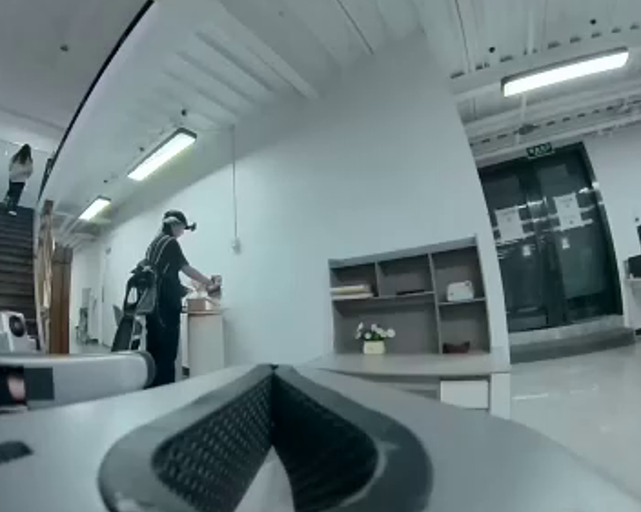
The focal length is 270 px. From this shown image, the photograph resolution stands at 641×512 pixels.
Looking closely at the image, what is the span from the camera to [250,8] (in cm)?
140.7

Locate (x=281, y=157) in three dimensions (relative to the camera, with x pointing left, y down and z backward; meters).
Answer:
(0.333, -0.867, -2.313)

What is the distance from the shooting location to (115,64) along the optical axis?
1463mm

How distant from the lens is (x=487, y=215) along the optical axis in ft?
4.93

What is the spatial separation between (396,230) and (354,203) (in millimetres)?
363

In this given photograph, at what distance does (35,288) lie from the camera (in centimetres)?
247.6

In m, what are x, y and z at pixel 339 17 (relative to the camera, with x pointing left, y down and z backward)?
(-0.195, -1.709, -1.599)

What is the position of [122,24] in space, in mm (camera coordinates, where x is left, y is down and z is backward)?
(1837, -2236, -1704)

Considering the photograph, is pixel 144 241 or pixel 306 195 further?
pixel 144 241

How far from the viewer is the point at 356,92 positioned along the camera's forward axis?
1991 millimetres

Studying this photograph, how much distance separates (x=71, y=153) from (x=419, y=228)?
138.07 inches

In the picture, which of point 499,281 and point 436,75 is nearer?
point 499,281

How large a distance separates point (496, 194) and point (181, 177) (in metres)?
4.54

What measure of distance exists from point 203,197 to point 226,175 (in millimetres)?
413

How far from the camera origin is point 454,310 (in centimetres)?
154.9

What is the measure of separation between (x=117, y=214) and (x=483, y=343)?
5419 mm

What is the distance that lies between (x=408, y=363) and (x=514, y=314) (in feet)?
10.81

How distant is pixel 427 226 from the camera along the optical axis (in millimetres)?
1680

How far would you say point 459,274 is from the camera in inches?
61.00

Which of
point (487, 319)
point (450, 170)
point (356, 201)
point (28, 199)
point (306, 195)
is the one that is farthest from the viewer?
point (28, 199)

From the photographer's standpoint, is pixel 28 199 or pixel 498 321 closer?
pixel 498 321

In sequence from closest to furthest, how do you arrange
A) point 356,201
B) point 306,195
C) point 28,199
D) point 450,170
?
point 450,170, point 356,201, point 306,195, point 28,199

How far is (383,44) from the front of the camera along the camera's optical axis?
188.9 centimetres
